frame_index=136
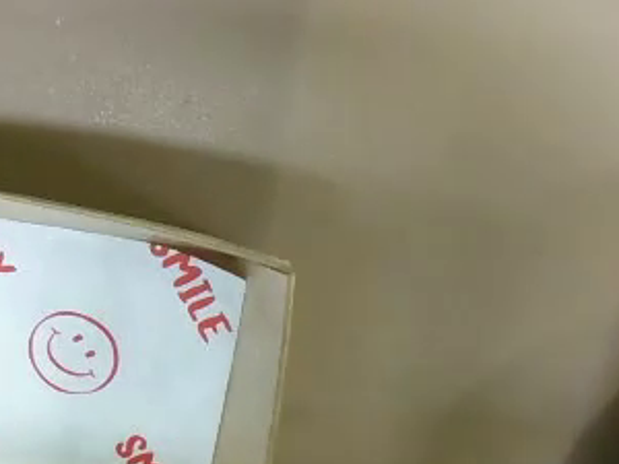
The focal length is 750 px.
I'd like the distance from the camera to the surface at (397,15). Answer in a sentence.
Measured from the camera, the surface at (397,15) is 12.2 cm away.
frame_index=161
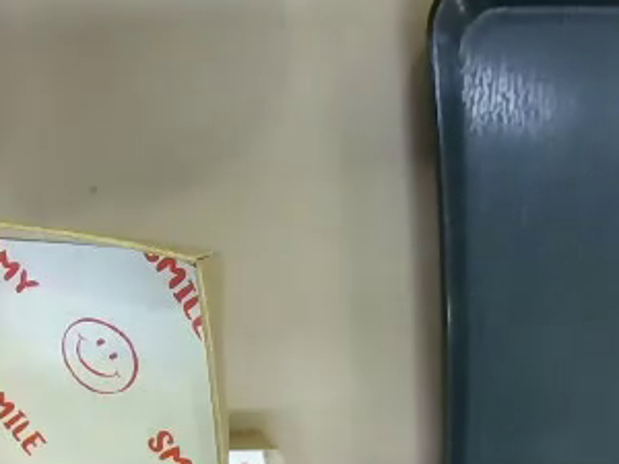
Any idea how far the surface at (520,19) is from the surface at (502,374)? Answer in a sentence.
The surface at (520,19) and the surface at (502,374) are 16.8 cm apart.
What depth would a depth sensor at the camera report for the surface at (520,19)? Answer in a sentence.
The surface at (520,19) sits 30.8 cm from the camera.
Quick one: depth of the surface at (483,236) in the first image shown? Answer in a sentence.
The estimated depth of the surface at (483,236) in the first image shown from the camera is 13.2 cm.
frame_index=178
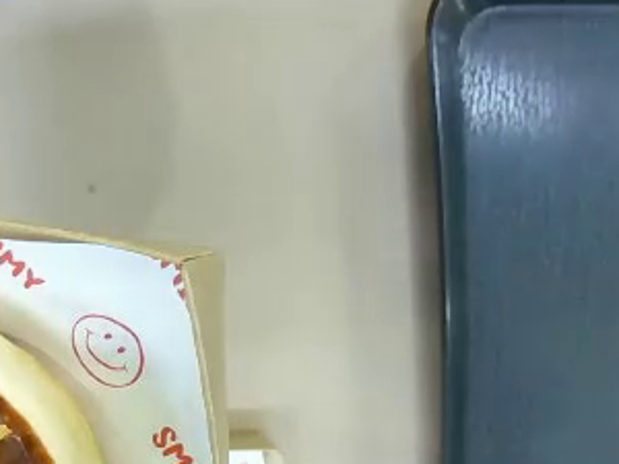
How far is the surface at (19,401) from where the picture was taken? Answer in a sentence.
The surface at (19,401) appears at a camera distance of 12.7 cm.
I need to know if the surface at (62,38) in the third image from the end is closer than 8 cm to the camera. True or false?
False.
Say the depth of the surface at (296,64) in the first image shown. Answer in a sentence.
The camera is separated from the surface at (296,64) in the first image shown by 12.3 cm.
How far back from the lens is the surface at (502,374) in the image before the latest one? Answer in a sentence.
Looking through the camera, the surface at (502,374) in the image before the latest one is about 35.8 cm away.
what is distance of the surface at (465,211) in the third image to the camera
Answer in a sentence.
The surface at (465,211) in the third image lies at roughly 32.9 cm from the camera.
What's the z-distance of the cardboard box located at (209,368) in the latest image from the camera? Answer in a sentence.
As far as I can tell, the cardboard box located at (209,368) in the latest image is 13.3 cm from the camera.
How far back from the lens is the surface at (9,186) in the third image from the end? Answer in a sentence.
The photo places the surface at (9,186) in the third image from the end at a depth of 12.6 cm.
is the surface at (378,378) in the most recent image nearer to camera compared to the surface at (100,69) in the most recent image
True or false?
False.
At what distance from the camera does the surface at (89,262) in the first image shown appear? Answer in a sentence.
From the lens, the surface at (89,262) in the first image shown is about 12.8 cm away.
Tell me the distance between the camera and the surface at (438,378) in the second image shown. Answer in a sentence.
The distance between the lens and the surface at (438,378) in the second image shown is 36.2 cm.
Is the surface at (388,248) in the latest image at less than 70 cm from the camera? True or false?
True.
